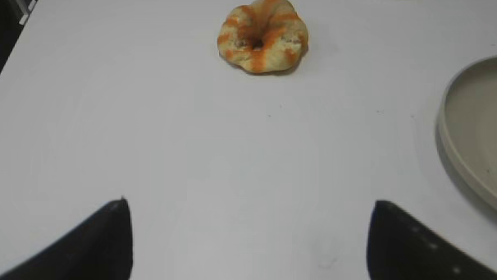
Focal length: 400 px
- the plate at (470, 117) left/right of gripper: right
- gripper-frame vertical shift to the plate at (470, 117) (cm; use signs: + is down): 6.8
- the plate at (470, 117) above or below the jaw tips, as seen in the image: above
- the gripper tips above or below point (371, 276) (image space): above
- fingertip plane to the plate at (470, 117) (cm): 29.9
